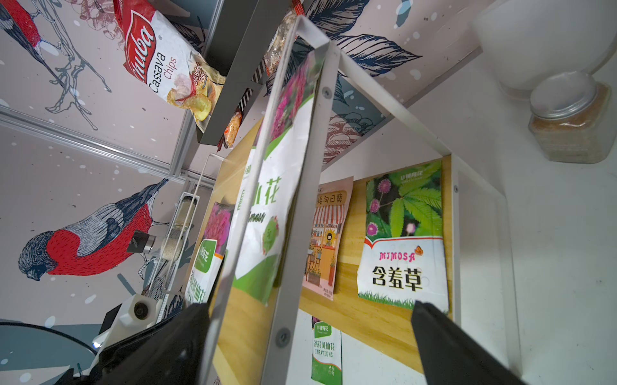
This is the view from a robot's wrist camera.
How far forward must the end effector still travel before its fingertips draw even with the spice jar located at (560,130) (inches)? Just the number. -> 6.5
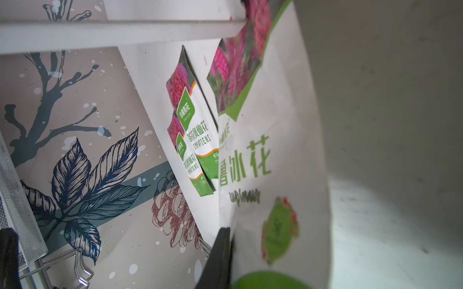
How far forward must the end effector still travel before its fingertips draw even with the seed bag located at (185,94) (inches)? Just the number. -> 5.6
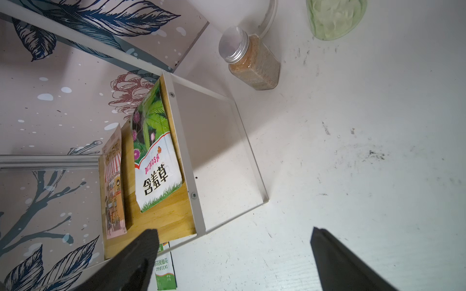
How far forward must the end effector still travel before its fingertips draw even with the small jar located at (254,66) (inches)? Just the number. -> 7.7
